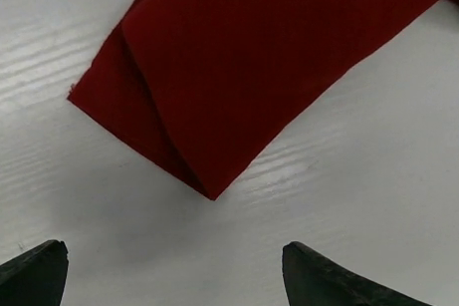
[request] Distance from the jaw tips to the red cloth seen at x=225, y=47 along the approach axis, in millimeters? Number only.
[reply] 75
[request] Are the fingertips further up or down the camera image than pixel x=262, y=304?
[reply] up
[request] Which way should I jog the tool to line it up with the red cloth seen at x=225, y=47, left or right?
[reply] right
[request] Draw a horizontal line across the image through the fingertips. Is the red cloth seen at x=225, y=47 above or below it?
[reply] above
